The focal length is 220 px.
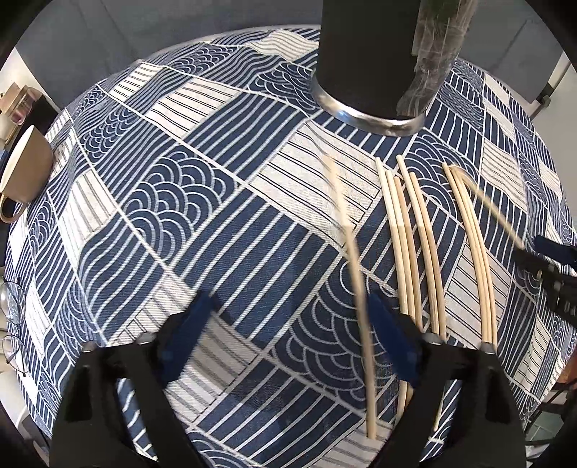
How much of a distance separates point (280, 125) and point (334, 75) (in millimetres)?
59

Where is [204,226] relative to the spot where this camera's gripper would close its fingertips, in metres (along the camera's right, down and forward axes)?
(-0.052, -0.040, 0.001)

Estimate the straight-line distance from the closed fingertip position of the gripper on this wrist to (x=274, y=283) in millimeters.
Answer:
14

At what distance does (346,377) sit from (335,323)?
0.034m

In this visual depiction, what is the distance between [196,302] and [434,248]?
145 mm

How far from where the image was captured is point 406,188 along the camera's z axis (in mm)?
139

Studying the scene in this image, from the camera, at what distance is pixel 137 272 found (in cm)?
12.2

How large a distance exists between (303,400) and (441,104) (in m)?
0.303

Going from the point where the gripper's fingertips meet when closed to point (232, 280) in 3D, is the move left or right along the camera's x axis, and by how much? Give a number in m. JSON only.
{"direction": "left", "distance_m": 0.031}

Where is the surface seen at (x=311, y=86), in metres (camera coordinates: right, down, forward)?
(0.022, -0.136, 0.170)

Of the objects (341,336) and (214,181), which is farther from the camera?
(214,181)

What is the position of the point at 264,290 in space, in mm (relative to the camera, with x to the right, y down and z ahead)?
(-13, 31, 120)

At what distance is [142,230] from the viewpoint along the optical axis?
0.131m

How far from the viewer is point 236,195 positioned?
13.8 cm

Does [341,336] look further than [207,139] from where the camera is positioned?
No

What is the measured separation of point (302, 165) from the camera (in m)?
0.144

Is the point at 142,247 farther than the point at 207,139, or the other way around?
the point at 207,139

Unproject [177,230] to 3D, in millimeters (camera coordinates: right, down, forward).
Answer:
(-71, -3, 131)

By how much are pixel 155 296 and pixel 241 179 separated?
9.5 cm

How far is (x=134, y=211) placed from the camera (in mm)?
136

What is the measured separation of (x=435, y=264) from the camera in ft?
0.395

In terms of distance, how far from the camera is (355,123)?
155 millimetres

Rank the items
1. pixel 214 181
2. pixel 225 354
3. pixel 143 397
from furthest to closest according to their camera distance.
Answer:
1. pixel 214 181
2. pixel 225 354
3. pixel 143 397

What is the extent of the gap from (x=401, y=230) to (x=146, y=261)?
0.166 metres

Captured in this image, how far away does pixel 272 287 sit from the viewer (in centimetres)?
12.1

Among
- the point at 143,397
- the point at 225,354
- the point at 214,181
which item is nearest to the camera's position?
the point at 143,397

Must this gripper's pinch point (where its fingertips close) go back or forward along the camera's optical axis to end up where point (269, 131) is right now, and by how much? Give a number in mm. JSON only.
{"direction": "forward", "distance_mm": 23}
